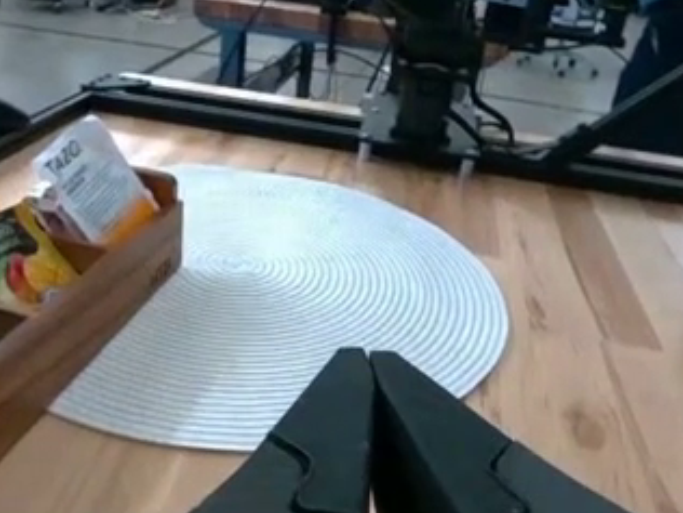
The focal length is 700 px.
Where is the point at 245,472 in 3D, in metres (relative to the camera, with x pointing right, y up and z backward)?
(-0.009, -0.021, -0.067)

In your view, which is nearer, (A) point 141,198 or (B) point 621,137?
(A) point 141,198

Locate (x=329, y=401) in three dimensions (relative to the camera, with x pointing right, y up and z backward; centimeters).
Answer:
(-0.2, -1.8, -8.5)

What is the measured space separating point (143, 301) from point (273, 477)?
0.385 meters

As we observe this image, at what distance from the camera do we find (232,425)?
1.142 feet

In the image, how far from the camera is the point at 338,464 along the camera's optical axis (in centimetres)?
6.9

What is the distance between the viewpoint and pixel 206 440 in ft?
1.105

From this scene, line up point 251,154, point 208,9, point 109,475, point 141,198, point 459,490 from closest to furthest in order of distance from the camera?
point 459,490 → point 109,475 → point 141,198 → point 251,154 → point 208,9

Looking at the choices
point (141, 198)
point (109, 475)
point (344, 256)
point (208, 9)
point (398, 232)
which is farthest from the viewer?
point (208, 9)

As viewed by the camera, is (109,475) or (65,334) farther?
(65,334)

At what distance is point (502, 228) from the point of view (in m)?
0.617

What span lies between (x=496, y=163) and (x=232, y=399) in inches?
18.38

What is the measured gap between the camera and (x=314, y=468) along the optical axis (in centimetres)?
6.8

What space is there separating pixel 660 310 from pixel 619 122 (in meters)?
0.275

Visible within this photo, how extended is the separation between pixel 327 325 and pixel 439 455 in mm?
367

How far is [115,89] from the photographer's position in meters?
0.823

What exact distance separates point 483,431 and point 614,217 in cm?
64.2

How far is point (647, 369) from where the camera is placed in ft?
1.444

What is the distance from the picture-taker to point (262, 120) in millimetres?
785

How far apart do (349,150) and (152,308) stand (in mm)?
387

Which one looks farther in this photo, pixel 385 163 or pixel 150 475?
pixel 385 163

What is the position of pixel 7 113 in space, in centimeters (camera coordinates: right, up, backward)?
(-31.5, 13.4, -64.6)

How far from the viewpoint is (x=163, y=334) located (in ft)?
1.344
